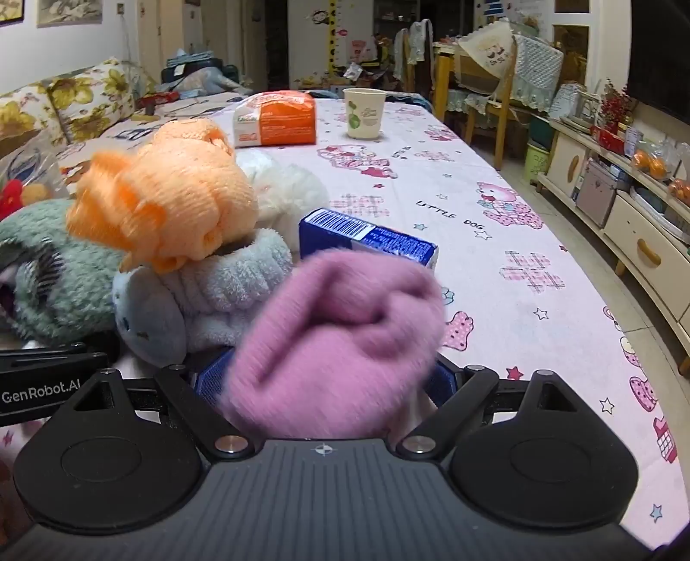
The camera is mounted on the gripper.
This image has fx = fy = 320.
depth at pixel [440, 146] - 42.4cm.
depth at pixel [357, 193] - 27.5cm.
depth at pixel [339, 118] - 54.3cm.
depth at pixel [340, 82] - 298.1cm.
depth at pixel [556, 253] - 22.0cm.
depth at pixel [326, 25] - 266.6cm.
